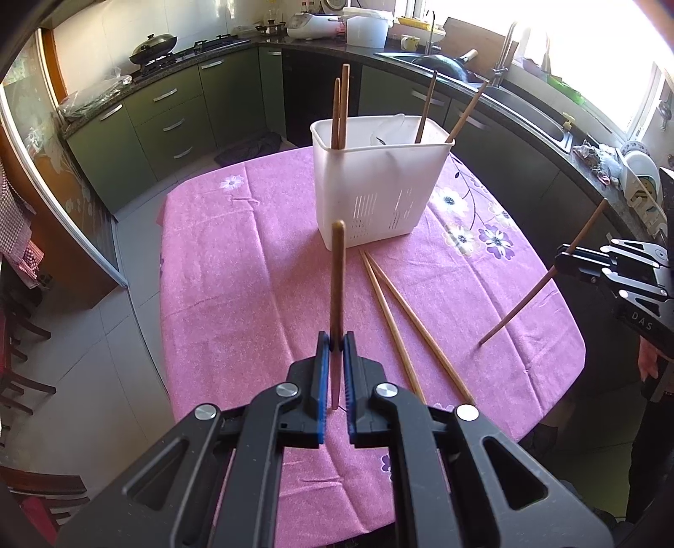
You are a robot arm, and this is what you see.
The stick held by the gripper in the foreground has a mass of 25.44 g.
depth of the spot at pixel x=470, y=381
I need it in meters. Round it. Format: JSON -> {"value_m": 0.26}
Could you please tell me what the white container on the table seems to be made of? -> Plastic
What's the camera depth reading for the white utensil holder at x=375, y=185 in meters? Round it. Format: JSON -> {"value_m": 0.25}
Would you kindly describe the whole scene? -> A black gripper holds a brown stick over a table with a pink floral cloth, where a white container and more sticks can be seen. Another gripper on the right also holds a stick. Behind the table are green cabinets, a dark counter with a stove and sink, and a bright window.
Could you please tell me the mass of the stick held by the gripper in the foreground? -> 25.44 g
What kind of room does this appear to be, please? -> A kitchen
